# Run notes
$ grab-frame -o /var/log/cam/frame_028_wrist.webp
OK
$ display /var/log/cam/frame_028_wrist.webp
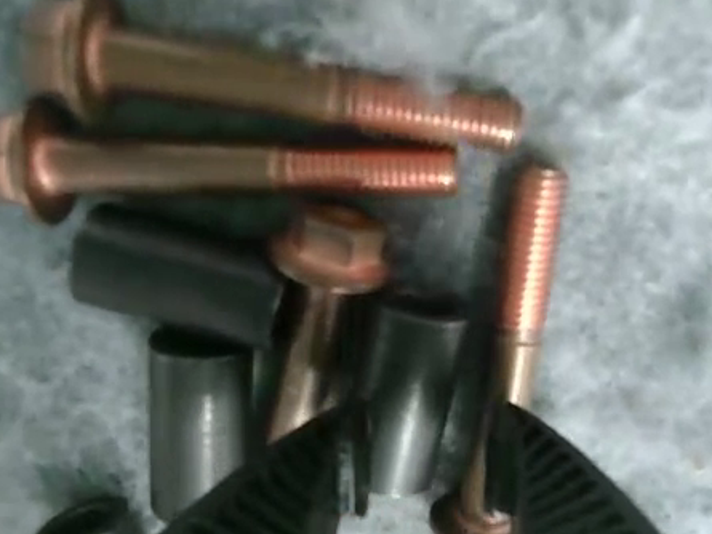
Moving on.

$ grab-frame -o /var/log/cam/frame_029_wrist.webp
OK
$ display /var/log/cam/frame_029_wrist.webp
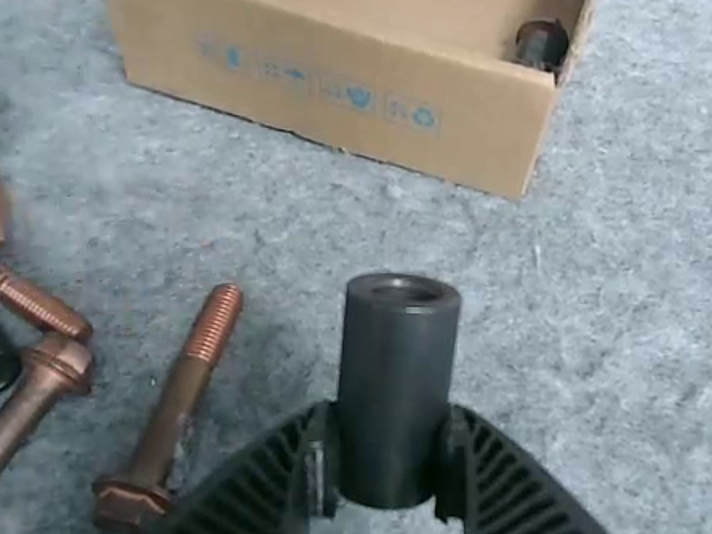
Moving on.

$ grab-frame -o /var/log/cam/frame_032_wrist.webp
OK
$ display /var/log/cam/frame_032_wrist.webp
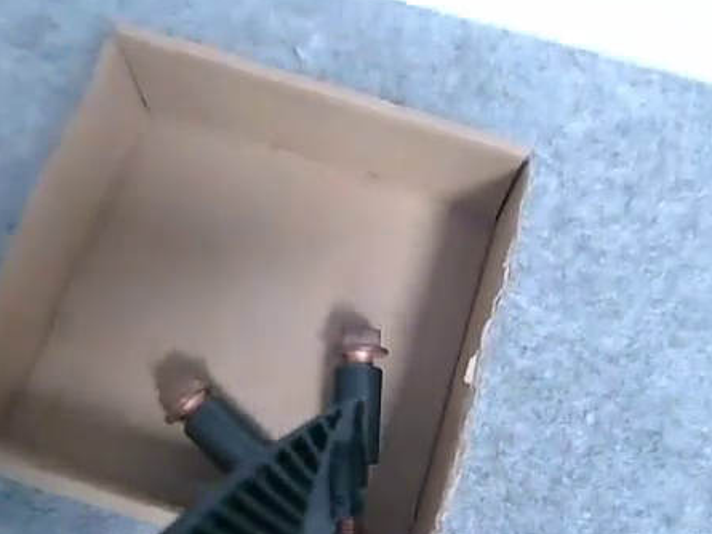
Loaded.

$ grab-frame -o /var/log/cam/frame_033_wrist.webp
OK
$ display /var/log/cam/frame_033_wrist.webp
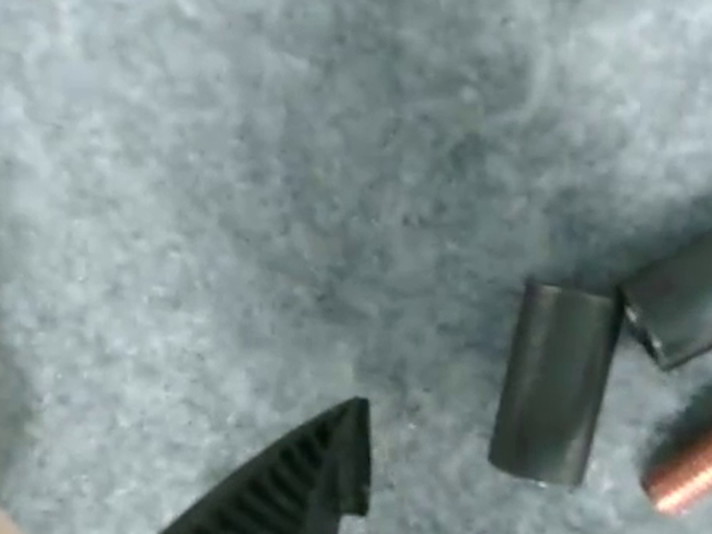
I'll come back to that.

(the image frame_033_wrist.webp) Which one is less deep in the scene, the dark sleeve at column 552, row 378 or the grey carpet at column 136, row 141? The dark sleeve
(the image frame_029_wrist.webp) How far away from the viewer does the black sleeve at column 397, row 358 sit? 108 millimeters
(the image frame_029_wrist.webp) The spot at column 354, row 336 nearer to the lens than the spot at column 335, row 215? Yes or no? Yes
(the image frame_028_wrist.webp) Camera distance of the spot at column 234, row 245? 121 millimeters
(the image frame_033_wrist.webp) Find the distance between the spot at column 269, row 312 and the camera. 145 millimeters
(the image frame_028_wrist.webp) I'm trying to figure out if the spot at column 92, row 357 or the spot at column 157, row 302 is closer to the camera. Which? The spot at column 157, row 302
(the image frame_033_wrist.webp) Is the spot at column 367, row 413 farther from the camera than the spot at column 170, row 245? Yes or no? No
